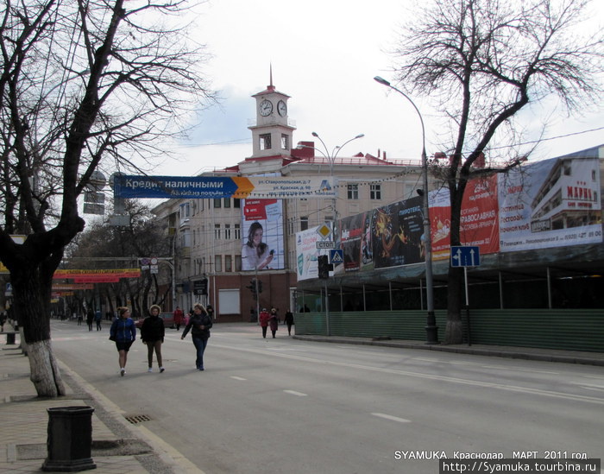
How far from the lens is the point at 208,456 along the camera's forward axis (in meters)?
7.88

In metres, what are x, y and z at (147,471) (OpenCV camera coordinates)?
(-1.54, 2.33, 6.72)

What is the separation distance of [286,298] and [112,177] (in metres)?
54.9

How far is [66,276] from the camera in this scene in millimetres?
63250

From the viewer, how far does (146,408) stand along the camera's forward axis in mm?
11922

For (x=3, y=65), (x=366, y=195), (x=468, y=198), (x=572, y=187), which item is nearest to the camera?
(x=3, y=65)

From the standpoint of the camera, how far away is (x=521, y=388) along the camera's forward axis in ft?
40.5

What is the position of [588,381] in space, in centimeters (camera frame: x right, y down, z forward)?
(574, 289, 1357)

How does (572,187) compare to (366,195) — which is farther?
(366,195)

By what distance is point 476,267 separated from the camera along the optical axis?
2506 cm

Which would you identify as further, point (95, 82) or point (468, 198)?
point (468, 198)

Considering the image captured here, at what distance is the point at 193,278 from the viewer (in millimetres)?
78812

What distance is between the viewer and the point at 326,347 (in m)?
28.1

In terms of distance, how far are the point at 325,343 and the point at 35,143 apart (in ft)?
66.4

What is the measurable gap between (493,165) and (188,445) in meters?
18.2

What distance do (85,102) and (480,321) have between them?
16695mm

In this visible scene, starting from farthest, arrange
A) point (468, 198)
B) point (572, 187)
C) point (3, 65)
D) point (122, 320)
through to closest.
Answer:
1. point (468, 198)
2. point (572, 187)
3. point (122, 320)
4. point (3, 65)

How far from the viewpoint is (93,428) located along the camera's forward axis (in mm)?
9148

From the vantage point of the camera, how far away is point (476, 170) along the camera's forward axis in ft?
77.5

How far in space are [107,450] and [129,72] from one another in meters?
7.70

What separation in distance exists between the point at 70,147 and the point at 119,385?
5944 mm

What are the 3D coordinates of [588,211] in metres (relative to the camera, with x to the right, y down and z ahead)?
(8.67, -0.78, 20.50)

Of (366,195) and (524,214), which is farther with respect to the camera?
(366,195)
